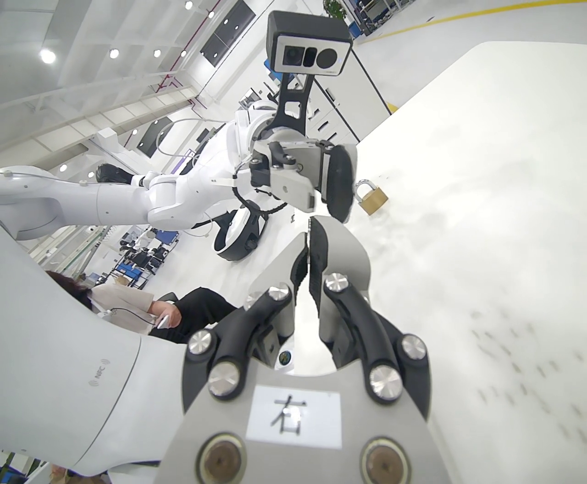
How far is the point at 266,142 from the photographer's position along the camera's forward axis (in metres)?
0.210

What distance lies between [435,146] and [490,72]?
182 millimetres

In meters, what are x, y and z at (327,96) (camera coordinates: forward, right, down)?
(1.966, 0.252, -1.179)

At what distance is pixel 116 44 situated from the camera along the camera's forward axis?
338.6 centimetres

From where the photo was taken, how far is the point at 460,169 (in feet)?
0.990

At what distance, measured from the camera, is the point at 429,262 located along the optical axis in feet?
0.837

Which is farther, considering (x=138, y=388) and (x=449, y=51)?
(x=449, y=51)

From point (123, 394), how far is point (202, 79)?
6.741m

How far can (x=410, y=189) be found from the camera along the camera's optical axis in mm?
350

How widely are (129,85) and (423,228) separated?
6.283 meters

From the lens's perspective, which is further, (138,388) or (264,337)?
(138,388)

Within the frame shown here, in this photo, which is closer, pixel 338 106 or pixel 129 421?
pixel 129 421

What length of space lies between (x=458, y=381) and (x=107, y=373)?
1.444ft

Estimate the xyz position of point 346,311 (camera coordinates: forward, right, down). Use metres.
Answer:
(0.076, 0.016, 0.029)

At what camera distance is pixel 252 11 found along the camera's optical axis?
15.259 ft

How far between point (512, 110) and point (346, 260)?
38.9cm

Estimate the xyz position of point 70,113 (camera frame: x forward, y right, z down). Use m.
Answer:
(3.521, -4.091, -2.013)

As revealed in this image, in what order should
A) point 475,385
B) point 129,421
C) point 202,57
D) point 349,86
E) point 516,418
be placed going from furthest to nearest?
point 202,57
point 349,86
point 129,421
point 475,385
point 516,418

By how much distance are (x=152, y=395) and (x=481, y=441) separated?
40.1cm

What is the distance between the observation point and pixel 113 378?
29.4 cm

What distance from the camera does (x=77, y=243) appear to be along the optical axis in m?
4.193

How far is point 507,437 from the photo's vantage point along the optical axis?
13.1 centimetres

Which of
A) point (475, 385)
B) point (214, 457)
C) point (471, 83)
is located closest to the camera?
point (214, 457)
